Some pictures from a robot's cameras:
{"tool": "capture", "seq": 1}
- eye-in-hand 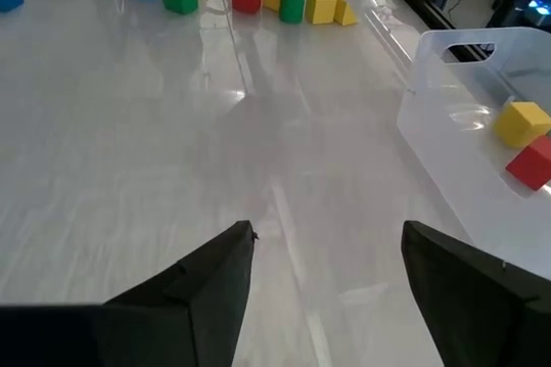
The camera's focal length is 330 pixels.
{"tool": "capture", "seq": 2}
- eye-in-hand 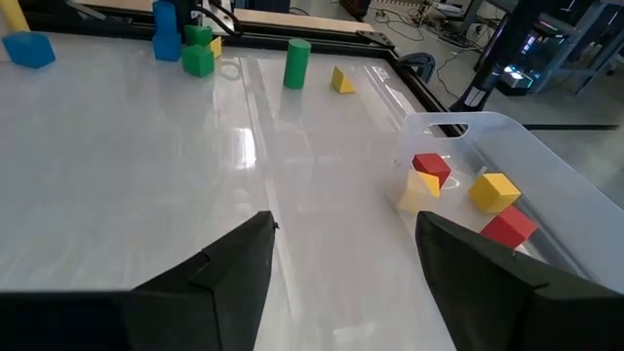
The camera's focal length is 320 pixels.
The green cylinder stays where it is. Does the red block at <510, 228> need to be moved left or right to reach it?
left
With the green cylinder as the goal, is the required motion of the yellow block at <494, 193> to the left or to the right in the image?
left
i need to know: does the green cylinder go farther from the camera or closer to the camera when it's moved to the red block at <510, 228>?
closer
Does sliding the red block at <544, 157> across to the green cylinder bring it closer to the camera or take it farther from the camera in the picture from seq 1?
farther
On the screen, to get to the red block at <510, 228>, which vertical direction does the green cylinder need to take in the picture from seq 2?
down
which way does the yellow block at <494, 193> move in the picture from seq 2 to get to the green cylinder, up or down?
up
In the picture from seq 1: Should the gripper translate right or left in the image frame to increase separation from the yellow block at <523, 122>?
left
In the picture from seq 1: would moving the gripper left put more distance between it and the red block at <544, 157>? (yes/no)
yes
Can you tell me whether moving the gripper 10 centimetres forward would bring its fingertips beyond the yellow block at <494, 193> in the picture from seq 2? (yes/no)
no
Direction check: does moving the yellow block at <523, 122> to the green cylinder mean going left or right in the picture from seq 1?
left
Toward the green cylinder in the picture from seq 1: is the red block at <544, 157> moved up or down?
up
